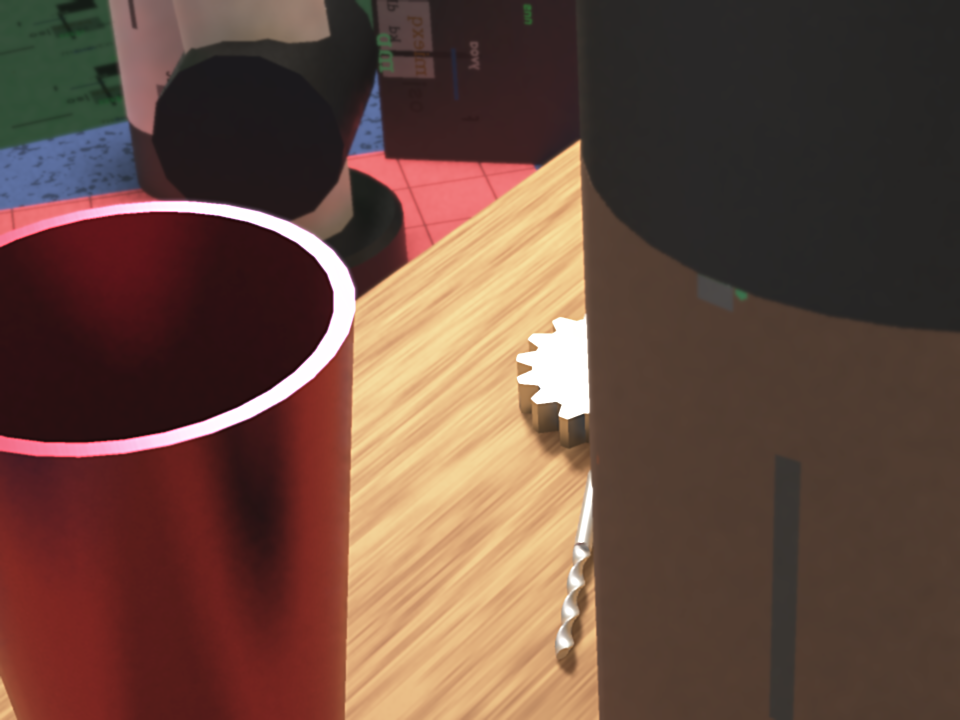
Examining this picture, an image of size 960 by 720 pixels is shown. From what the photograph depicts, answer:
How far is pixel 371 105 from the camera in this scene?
126.8cm

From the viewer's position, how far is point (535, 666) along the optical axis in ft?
1.37

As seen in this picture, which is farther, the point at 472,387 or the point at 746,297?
the point at 472,387

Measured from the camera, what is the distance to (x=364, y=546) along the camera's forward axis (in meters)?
0.45

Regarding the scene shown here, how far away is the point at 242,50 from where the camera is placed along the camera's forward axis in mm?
1000

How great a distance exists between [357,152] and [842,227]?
1.01 m

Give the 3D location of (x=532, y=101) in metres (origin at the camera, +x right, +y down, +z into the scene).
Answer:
(0.028, -0.136, 1.176)

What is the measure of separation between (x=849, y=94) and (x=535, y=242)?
1.101 ft

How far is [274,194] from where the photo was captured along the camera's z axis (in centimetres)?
103.4

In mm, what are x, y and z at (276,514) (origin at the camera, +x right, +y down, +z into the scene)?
(-30, 23, 329)

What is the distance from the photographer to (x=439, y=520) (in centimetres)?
45.8

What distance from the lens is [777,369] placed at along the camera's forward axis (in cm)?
23.5

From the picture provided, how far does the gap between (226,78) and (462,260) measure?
483mm

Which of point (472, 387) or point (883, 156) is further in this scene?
point (472, 387)

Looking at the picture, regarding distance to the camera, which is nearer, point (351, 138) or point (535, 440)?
point (535, 440)

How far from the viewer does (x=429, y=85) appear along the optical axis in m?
1.18

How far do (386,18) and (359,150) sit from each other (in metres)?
0.09

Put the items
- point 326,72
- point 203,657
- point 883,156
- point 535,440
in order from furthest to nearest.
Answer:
1. point 326,72
2. point 535,440
3. point 203,657
4. point 883,156

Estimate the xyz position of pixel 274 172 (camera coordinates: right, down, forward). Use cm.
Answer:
(-9.4, -8.6, 102.7)

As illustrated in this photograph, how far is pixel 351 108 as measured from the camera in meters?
1.03

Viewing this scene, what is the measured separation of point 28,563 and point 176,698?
3.3 cm

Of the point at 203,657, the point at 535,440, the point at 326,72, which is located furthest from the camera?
the point at 326,72
